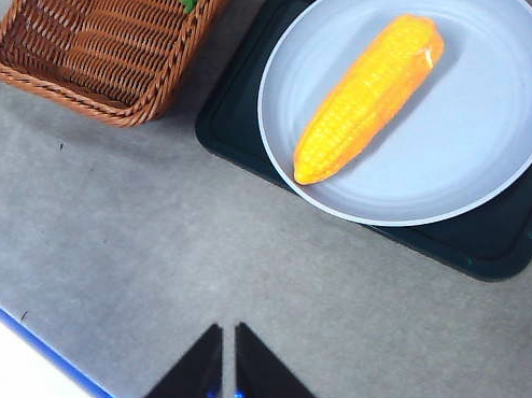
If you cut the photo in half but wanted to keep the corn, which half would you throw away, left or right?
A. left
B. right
A
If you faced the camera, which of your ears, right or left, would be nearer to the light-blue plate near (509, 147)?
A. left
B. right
A
